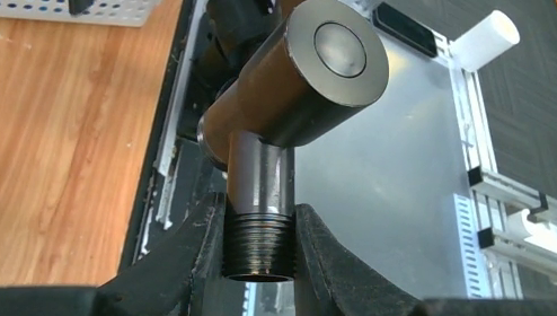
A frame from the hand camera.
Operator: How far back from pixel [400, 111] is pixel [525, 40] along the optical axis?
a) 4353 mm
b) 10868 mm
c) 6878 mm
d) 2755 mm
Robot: d)
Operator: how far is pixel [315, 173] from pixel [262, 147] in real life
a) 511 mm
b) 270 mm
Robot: a)
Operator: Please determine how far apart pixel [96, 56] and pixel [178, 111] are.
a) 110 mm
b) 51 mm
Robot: a)
